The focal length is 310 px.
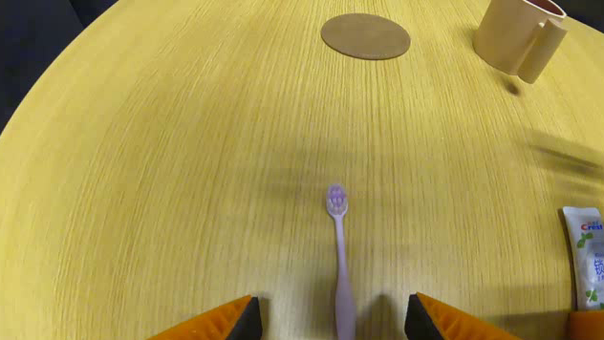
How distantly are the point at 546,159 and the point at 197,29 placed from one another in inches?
14.35

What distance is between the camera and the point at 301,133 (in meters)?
0.203

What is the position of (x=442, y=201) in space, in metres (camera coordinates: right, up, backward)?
(0.087, -0.022, -0.173)

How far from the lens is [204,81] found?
0.234m

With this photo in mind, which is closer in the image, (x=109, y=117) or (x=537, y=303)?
(x=537, y=303)

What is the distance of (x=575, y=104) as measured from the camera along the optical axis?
0.226 meters

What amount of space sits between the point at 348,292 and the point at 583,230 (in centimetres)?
17.7

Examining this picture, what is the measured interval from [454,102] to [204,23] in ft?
0.896

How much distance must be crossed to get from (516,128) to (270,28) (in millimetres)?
254

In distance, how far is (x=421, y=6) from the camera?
1.036 feet

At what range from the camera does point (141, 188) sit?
0.183 metres

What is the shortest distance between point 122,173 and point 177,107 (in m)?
0.071

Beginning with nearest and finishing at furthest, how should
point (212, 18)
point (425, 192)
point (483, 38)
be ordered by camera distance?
point (425, 192)
point (483, 38)
point (212, 18)

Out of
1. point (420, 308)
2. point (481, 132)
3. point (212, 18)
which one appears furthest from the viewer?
point (212, 18)

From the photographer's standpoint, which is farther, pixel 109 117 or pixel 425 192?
pixel 109 117

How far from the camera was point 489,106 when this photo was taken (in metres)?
0.218

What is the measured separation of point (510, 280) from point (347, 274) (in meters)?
0.105

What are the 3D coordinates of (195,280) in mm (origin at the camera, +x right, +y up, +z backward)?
(-61, -68, -152)

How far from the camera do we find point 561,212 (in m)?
0.163

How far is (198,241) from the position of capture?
16.4 centimetres

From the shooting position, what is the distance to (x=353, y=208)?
6.81 inches

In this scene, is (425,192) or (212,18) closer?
(425,192)

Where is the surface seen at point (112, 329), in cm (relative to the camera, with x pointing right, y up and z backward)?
(-12.0, -10.6, -13.2)
